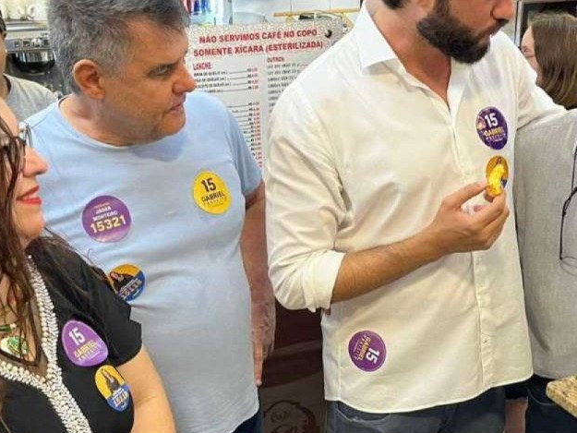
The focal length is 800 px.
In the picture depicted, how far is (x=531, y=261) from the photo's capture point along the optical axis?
5.71ft

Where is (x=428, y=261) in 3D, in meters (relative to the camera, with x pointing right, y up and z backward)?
(0.27, -0.09, -1.51)

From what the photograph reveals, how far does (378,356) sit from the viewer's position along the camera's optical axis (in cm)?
161

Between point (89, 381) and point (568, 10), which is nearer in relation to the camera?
point (89, 381)

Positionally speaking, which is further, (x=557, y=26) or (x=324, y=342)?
(x=557, y=26)

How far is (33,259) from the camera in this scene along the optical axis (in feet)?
4.31

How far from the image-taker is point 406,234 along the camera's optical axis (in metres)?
1.57

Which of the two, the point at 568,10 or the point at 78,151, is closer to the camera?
the point at 78,151

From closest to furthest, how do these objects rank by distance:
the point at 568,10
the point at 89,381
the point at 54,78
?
the point at 89,381, the point at 54,78, the point at 568,10

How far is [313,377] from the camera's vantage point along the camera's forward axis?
2.41 meters

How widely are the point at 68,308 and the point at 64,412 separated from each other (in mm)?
176

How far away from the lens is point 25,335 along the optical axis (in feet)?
3.90

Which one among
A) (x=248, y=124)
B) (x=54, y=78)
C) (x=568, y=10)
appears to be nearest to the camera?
(x=248, y=124)

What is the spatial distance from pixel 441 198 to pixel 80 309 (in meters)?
0.72

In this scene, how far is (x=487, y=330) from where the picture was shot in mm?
1638

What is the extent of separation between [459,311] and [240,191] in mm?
516

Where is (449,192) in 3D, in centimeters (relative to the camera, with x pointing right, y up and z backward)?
(32, 5, -158)

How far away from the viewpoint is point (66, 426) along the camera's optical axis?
46.0 inches

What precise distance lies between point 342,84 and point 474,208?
1.17ft

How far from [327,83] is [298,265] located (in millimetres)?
360

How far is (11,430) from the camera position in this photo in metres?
1.12

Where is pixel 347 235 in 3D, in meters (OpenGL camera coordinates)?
(0.12, -0.04, -1.60)

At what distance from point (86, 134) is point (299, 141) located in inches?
15.4
